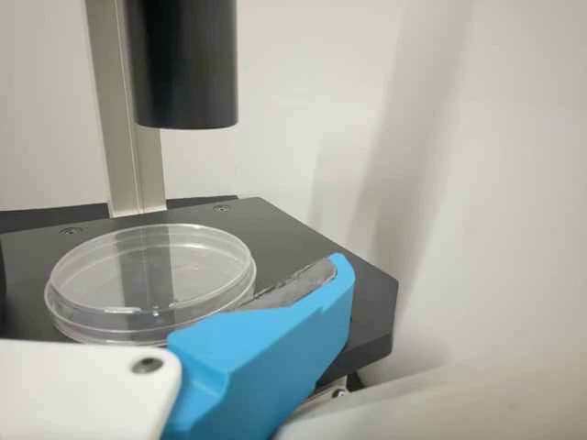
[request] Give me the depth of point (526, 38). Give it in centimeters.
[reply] 28.5
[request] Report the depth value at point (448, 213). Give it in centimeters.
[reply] 35.9
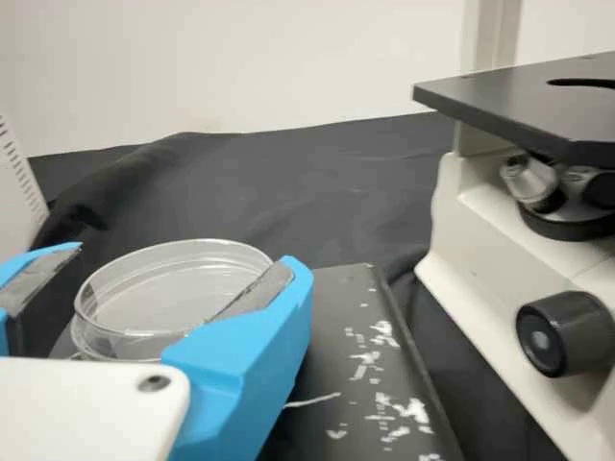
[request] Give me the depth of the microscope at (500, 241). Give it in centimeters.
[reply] 28.7
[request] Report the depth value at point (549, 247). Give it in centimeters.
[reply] 25.5
